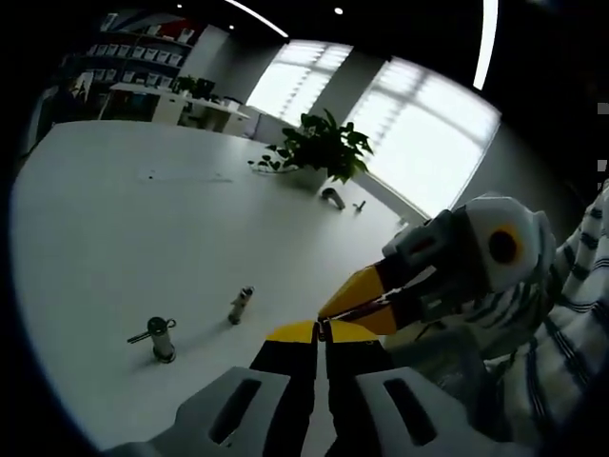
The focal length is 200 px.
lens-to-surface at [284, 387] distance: 0.05 m
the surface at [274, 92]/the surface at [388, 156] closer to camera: The surface at [388, 156]
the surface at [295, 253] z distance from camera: 0.43 m
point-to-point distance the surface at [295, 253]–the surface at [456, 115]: 2.62 m
